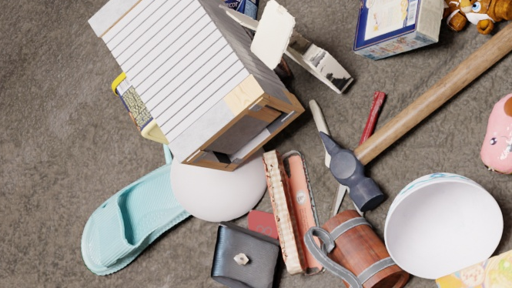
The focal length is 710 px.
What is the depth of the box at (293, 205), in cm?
100.2
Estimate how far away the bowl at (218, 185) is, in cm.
104.7
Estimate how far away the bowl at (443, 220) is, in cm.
88.4
